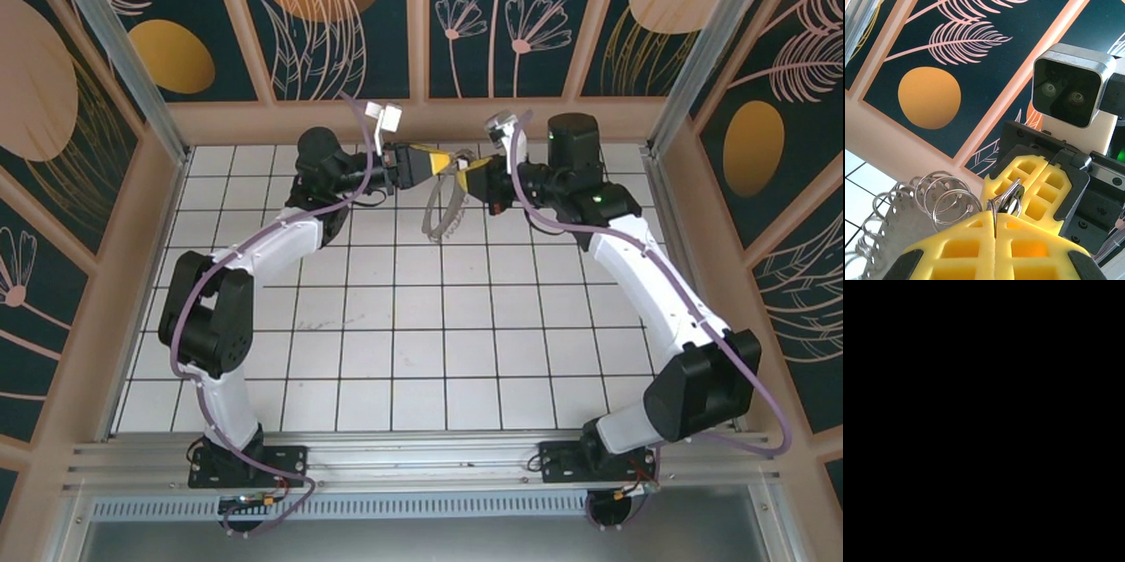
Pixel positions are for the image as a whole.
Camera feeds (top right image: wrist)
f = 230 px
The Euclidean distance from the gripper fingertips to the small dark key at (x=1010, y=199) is 2.0cm.
